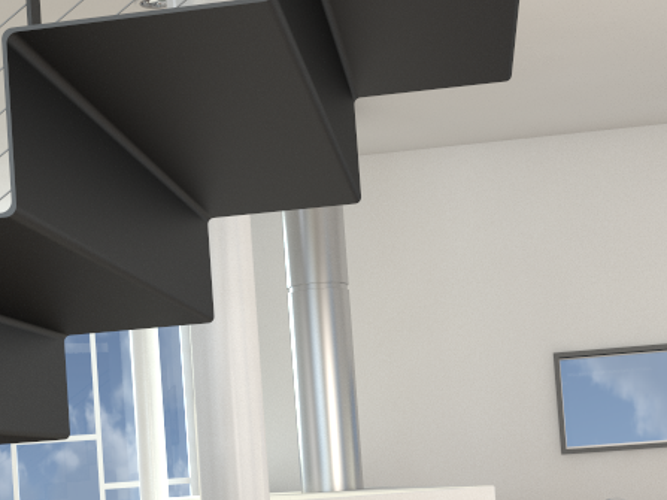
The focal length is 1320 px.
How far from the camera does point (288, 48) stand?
132 centimetres

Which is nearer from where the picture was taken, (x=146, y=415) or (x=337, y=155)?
(x=337, y=155)

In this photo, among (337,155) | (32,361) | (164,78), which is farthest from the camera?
(32,361)

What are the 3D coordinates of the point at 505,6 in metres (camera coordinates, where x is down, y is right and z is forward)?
(-0.31, 0.22, 1.76)

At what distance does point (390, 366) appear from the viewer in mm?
5388

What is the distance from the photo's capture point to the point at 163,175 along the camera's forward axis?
5.88 ft

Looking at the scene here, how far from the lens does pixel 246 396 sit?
2.75 m

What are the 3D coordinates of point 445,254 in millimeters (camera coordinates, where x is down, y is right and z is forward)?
(22, 453, 5438)

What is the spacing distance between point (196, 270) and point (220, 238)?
2.69 feet

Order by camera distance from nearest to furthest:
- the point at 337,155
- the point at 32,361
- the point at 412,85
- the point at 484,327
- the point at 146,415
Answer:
the point at 337,155 < the point at 32,361 < the point at 412,85 < the point at 484,327 < the point at 146,415

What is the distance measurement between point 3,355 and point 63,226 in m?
0.56

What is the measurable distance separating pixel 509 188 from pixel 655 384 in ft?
3.23

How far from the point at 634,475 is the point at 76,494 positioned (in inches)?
144

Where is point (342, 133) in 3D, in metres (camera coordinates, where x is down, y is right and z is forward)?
(-0.16, 0.01, 1.82)

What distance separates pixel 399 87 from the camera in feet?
6.83

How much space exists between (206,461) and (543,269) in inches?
114

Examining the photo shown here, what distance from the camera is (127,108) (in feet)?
4.84

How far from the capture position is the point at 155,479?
6.68m

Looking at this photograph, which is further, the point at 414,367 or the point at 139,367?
the point at 139,367

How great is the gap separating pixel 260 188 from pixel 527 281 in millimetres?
3574

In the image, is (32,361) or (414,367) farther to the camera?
(414,367)

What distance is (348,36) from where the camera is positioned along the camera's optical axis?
1.82 metres

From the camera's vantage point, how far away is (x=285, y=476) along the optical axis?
536 cm
